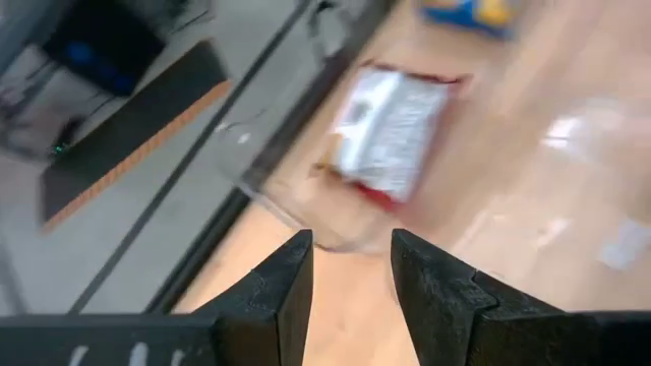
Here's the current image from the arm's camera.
<question>What side-to-side motion aligns the claw with the packet at column 392, row 128?</question>
<answer>Right: 4.7 cm</answer>
<question>With 38 cm more along my pointing direction, would I still be short of the packet at column 392, row 128? Answer yes or no.</question>
<answer>No</answer>
